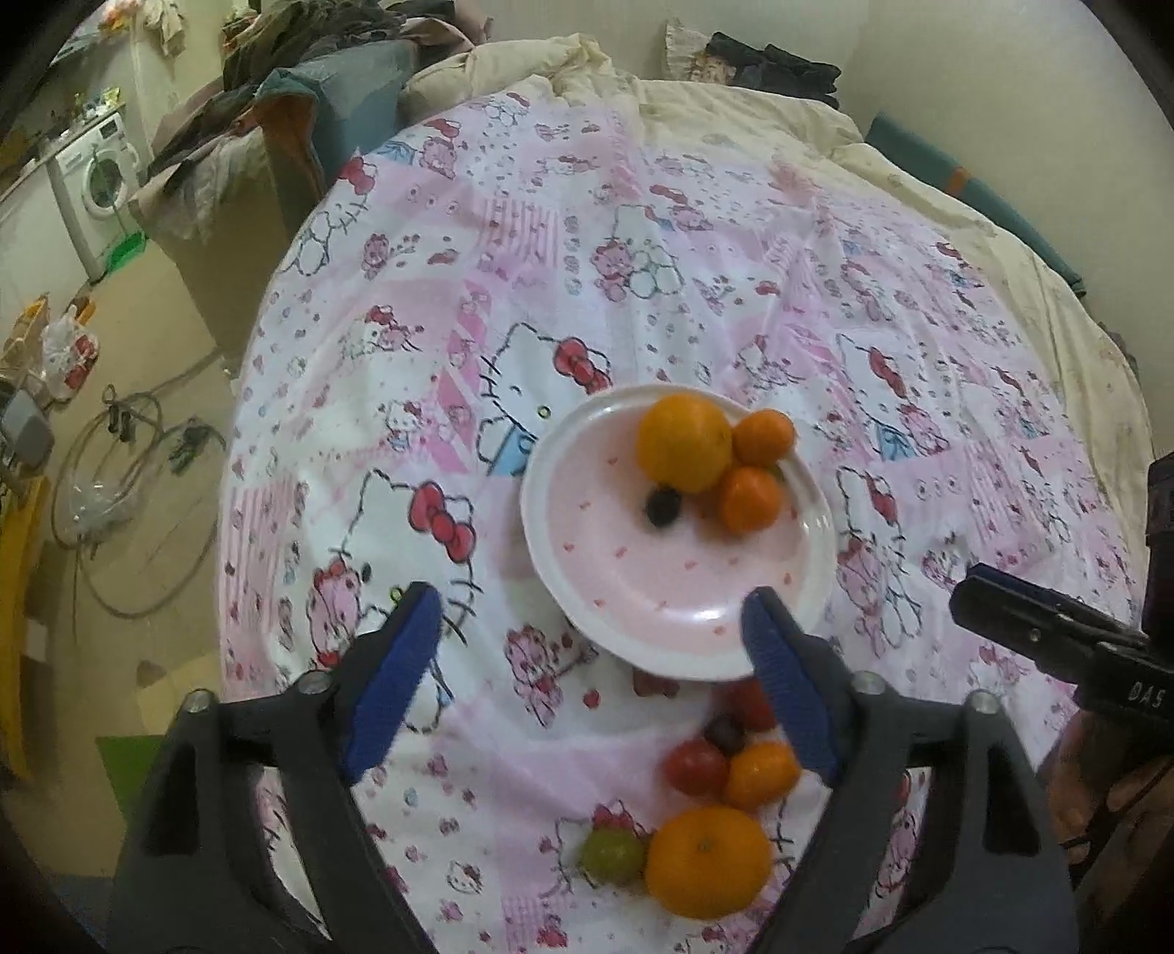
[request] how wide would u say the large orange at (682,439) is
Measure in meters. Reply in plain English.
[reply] The true width of the large orange at (682,439) is 0.058 meters.
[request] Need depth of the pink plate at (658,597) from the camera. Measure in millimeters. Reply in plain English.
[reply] The pink plate at (658,597) has a depth from the camera of 251 millimeters.
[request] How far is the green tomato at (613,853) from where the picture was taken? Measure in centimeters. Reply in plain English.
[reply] Along the camera's viewing axis, the green tomato at (613,853) is 15.3 centimeters out.
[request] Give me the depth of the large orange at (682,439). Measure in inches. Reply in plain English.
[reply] Along the camera's viewing axis, the large orange at (682,439) is 10.1 inches out.
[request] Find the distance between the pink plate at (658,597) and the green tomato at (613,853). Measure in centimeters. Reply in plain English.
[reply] The pink plate at (658,597) and the green tomato at (613,853) sit about 14.5 centimeters from each other.
